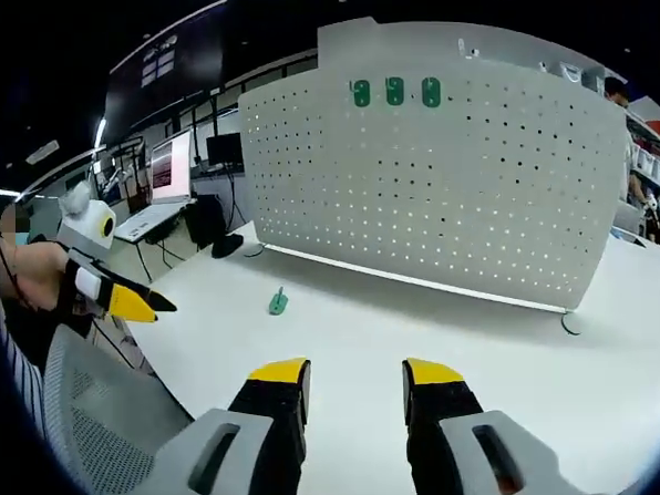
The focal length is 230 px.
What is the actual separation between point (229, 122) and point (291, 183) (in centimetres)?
485.6

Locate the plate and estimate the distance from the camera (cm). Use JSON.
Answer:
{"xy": [450, 189], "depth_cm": 29.3}

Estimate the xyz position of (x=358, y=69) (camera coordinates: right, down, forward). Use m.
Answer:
(0.035, -0.269, 0.276)

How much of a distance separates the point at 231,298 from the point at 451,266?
15.28 inches

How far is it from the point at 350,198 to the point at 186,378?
381 mm

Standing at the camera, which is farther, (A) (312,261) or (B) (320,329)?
(A) (312,261)

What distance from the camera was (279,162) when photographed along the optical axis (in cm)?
43.6

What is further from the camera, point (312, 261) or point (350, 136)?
point (312, 261)

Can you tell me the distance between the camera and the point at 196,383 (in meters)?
0.24

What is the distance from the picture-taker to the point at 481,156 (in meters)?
0.25

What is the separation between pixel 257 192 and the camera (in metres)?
0.50

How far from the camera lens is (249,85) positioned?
11.563 feet

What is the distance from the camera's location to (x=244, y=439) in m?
0.04

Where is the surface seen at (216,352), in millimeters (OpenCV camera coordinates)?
(-169, 151, 288)

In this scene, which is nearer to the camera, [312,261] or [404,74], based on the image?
[404,74]

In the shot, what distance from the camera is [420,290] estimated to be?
1.224ft

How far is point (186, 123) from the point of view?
4.41 meters

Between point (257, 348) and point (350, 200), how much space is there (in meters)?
0.28
